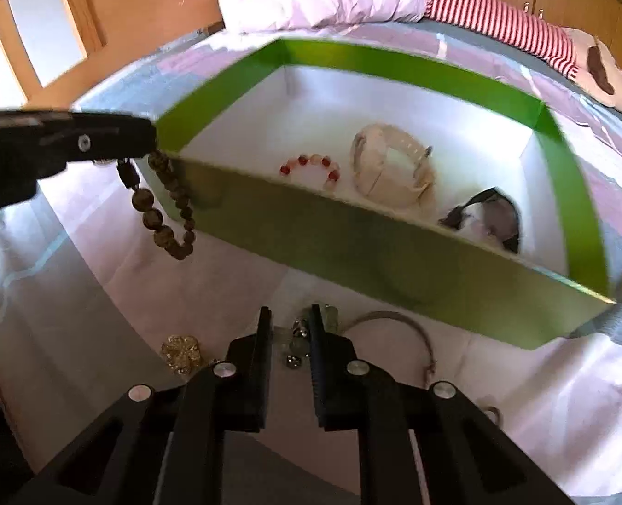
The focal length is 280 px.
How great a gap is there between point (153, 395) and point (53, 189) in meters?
0.340

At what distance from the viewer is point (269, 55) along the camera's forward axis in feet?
0.738

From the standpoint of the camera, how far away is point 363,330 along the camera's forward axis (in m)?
0.147

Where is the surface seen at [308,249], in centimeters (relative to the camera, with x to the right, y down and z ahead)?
(-0.1, -0.1, 14.3)

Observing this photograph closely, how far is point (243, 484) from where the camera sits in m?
0.103

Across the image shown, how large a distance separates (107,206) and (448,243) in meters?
0.263

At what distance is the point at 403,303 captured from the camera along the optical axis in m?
0.147

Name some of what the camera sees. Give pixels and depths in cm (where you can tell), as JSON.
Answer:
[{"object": "gold brooch", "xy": [181, 353], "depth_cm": 13.2}, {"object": "dark brown bead bracelet", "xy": [158, 215]}, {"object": "thin silver bangle", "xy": [415, 325]}]

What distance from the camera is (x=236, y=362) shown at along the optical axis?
8.1 cm

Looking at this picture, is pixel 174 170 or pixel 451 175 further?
pixel 451 175

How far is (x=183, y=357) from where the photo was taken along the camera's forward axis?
131 mm

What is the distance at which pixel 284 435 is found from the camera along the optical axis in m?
0.118

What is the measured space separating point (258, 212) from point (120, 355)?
125 millimetres

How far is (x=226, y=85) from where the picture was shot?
0.634 feet

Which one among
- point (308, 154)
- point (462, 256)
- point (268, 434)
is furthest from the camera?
point (308, 154)

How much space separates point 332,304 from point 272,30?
0.585 m

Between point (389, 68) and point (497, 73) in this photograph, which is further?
point (497, 73)

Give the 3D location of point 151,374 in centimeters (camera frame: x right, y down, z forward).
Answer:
(-9.0, 7.1, 13.3)
